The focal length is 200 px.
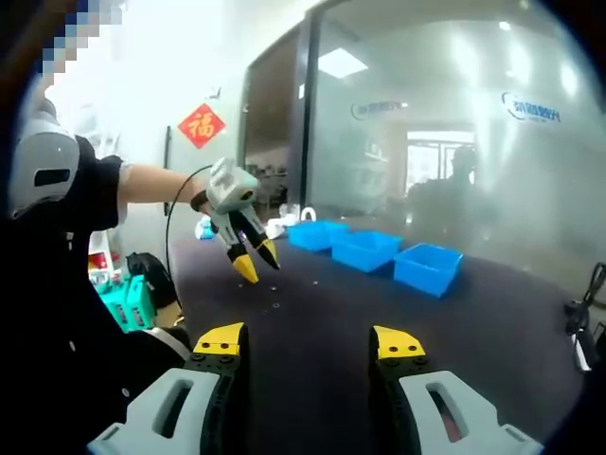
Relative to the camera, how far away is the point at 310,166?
104.3 centimetres

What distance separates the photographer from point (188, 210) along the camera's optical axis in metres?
1.548

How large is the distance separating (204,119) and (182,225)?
979 mm

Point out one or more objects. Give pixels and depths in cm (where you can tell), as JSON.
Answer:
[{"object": "table", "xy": [312, 350], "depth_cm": 20.0}, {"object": "glass wall", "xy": [454, 142]}, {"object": "red paper sign", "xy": [203, 125], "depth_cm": 141.4}]

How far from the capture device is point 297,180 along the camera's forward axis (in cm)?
107.5

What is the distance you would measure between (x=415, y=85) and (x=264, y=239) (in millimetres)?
730

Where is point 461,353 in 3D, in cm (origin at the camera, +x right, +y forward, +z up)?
(18.0, 16.0, -14.4)

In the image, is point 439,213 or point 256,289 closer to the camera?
point 256,289

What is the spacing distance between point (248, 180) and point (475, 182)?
63.0 centimetres

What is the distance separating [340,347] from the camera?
20.4 cm

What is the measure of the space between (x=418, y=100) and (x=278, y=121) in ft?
3.465

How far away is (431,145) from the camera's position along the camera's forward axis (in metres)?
0.544

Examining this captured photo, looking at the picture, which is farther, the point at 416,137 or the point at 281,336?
the point at 416,137

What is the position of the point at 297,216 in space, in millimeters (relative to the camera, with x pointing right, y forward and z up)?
(-65, 865, 75)

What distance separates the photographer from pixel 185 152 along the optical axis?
1395 millimetres

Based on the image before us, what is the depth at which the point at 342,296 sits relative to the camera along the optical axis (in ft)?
1.034

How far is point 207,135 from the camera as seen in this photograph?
146.5cm

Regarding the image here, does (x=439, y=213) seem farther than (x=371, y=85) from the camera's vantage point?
No
